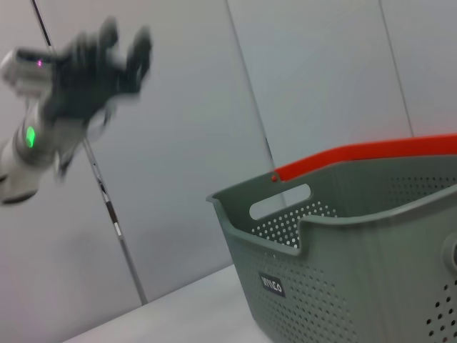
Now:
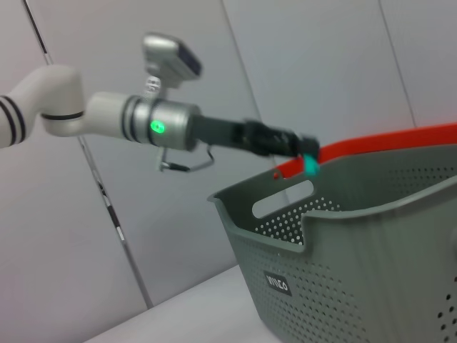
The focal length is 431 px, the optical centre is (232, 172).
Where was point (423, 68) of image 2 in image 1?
[422, 79]
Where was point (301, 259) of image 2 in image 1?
[296, 262]
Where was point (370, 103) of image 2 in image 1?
[369, 111]
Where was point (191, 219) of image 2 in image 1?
[188, 218]
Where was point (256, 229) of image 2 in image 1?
[253, 230]
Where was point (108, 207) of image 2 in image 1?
[106, 203]
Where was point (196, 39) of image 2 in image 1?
[200, 40]
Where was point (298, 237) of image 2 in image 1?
[293, 240]
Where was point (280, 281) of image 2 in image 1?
[275, 282]
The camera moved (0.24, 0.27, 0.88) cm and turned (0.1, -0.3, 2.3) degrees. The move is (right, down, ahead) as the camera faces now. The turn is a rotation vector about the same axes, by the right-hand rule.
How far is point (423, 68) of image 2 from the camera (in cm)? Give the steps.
In image 1: (422, 79)
Lens distortion: small
Corrected for the turn = (422, 79) rotated by (-0.1, 0.3, -2.3) degrees = (421, 72)
Shift in y = 72 − 68 = 4 px, too small to triangulate
Depth ≈ 55.5 cm
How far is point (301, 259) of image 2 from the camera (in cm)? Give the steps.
In image 1: (296, 262)
Lens distortion: small
Corrected for the turn = (296, 262) rotated by (-0.1, 0.3, -2.3) degrees = (302, 260)
Shift in x = 302 − 301 = 1 px, too small to triangulate
Depth ≈ 39.2 cm
